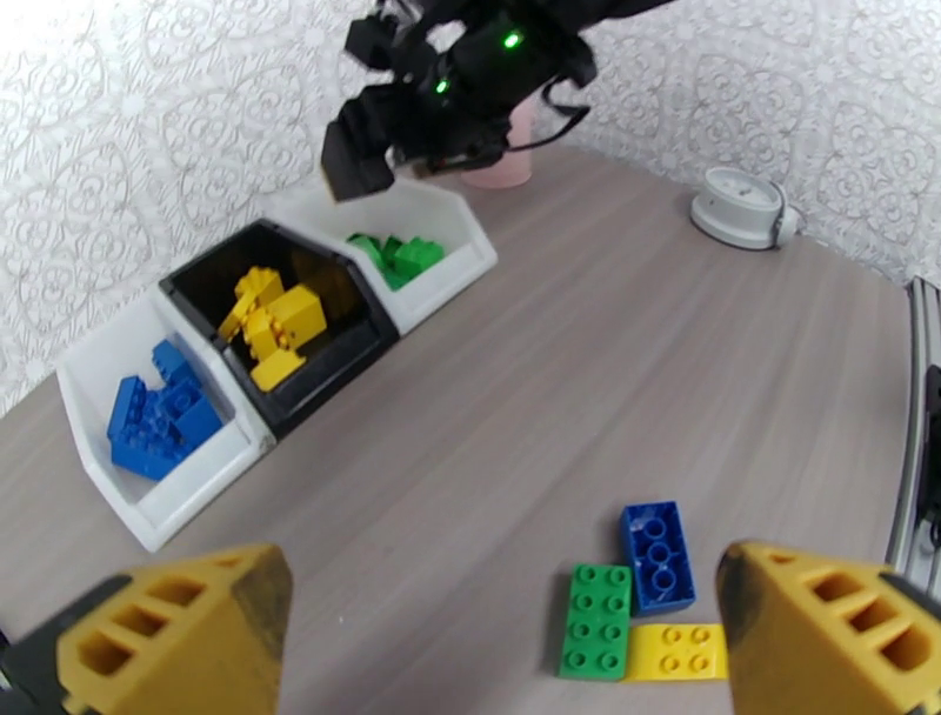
Relative to the jaws and in their own frame, the yellow brick seen at (665, 652) is 83 mm to the right, 143 mm down and 44 mm forward.
To bring the tool in line with the square green brick seen at (599, 594), nudge it right.
The Euclidean distance from the gripper fingertips to the blue brick seen at (652, 529) is 196 mm.
In the wrist view, the vertical jog that puts the tool tip in line with the square green brick seen at (599, 594) is 134 mm down.
The approach depth from the fingertips to the square green brick seen at (599, 594) is about 81 mm.
